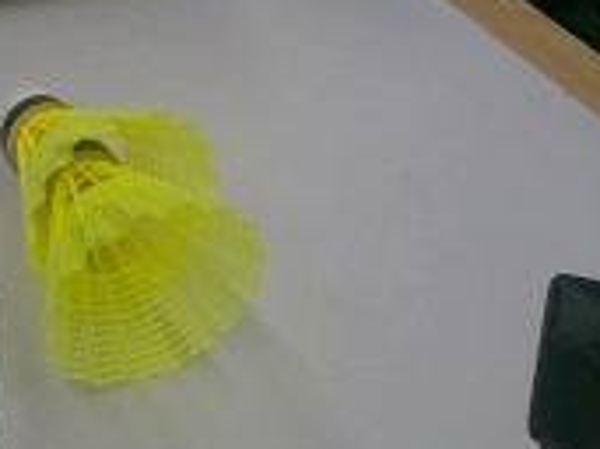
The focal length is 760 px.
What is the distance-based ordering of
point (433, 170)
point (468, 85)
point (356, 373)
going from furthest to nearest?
point (468, 85) → point (433, 170) → point (356, 373)

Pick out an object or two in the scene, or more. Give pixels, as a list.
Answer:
- shuttlecock [135, 222]

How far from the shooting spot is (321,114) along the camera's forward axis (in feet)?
1.094

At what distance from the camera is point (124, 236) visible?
9.30 inches

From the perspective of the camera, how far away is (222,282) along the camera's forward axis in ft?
0.757

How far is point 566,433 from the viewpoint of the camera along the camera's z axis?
94mm

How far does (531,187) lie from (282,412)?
0.558 ft

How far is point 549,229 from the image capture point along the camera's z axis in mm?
328

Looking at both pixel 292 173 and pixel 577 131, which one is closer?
pixel 292 173

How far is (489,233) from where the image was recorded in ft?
1.031

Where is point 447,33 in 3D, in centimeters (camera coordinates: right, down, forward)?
(7.4, -9.7, 41.1)

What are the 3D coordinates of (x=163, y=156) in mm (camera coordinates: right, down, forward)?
(-40, -20, 217)

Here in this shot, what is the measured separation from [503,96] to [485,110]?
0.059 ft

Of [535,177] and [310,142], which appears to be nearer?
[310,142]

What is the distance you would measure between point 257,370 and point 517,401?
0.294 feet

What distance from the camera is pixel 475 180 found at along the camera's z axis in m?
0.335

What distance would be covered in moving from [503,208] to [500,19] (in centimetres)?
18.8

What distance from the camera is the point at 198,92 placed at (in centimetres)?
31.7
